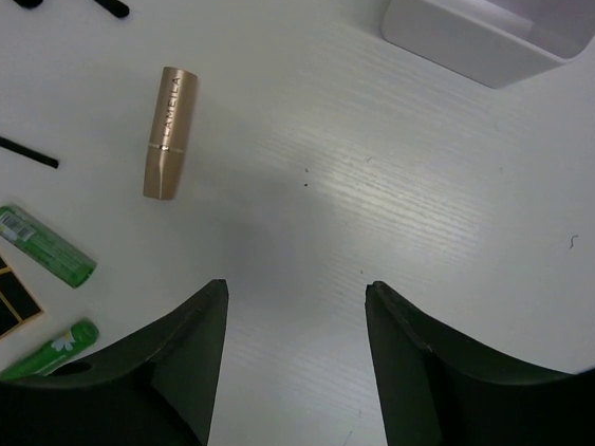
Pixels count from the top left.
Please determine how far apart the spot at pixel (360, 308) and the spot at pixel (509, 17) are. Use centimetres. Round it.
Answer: 21 centimetres.
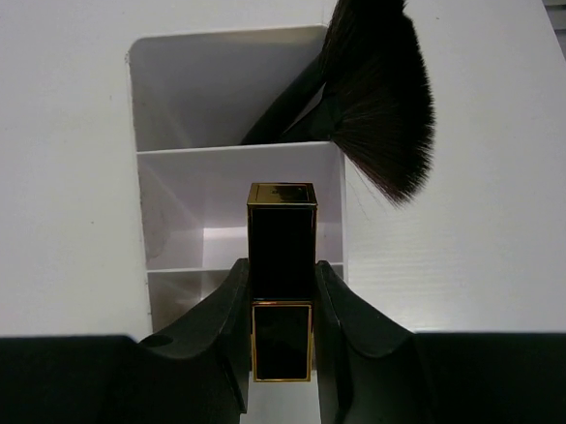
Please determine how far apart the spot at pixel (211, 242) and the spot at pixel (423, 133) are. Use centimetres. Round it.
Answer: 18 centimetres.
